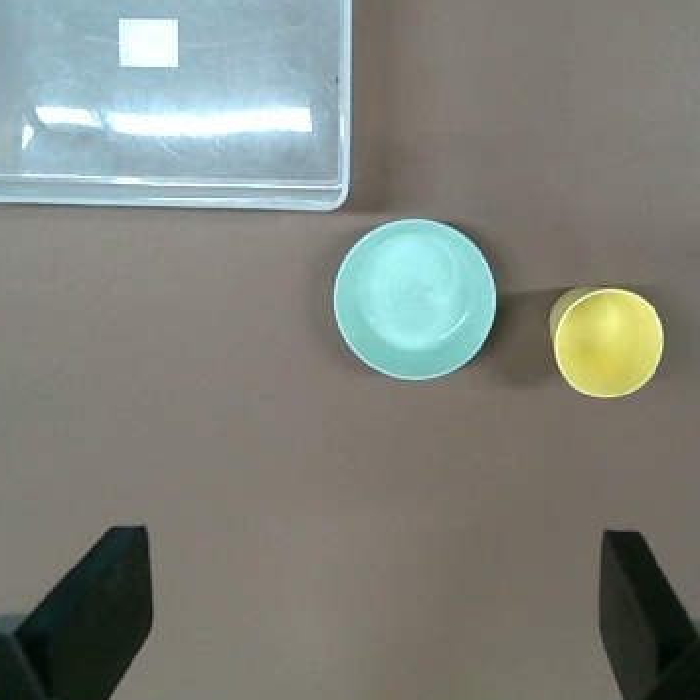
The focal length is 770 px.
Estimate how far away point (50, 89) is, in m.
0.587
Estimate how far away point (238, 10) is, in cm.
57.8
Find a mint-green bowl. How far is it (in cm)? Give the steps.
Location: (414, 289)
Opposite edges: (335, 299), (495, 299)
Size in the image = 495 - 335 = 160 px
Actual size ~ 12.4 cm
Distance from the camera = focal length * actual size / size in the image = 770 * 12.4 / 160 = 59.7 cm
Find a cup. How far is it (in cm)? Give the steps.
Location: (604, 329)
Opposite edges: (607, 287), (607, 396)
Size in the image = 396 - 287 = 109 px
Actual size ~ 7.9 cm
Distance from the camera = focal length * actual size / size in the image = 770 * 7.9 / 109 = 55.8 cm
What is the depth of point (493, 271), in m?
0.611
